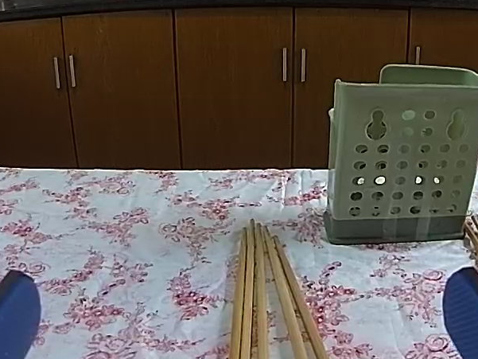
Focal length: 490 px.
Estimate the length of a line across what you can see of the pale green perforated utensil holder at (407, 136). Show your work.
True size ≈ 15.5 cm
Edge pixels: (404, 241), (414, 65)
Size in the image = √((414 - 404)² + (241 - 65)²) = 176 px
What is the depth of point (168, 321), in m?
0.318
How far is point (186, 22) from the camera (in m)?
1.496
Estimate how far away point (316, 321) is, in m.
0.317
